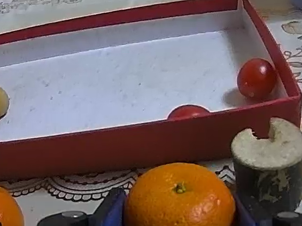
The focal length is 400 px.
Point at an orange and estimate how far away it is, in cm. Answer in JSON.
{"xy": [180, 216], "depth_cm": 11.7}
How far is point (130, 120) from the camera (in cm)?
26.6
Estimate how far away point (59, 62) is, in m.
0.37
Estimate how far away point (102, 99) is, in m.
0.29
